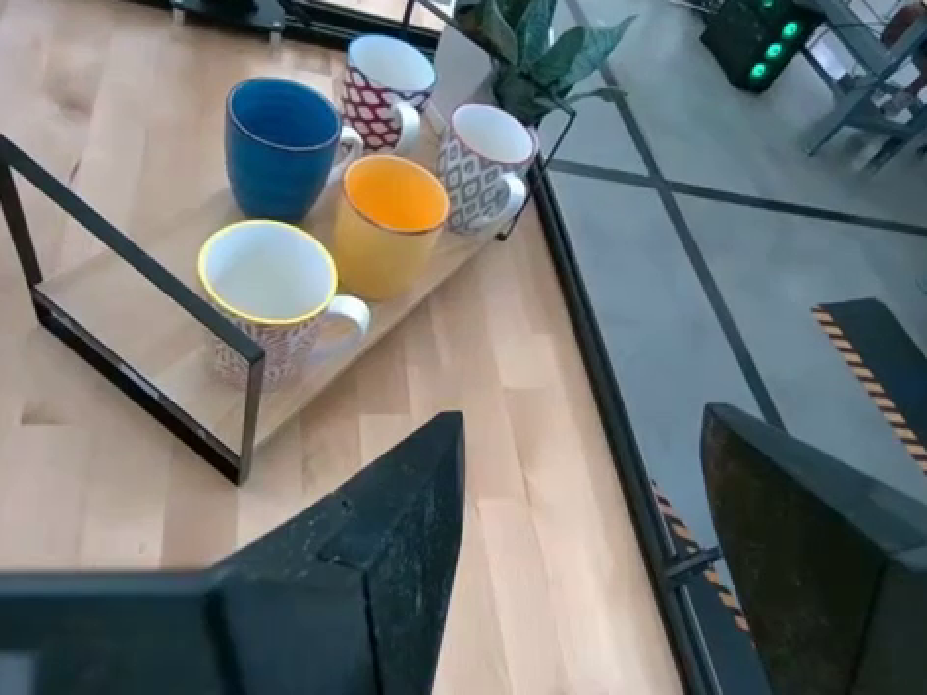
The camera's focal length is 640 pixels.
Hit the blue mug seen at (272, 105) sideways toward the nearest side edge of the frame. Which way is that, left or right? left
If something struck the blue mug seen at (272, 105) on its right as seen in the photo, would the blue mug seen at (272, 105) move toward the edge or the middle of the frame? the edge
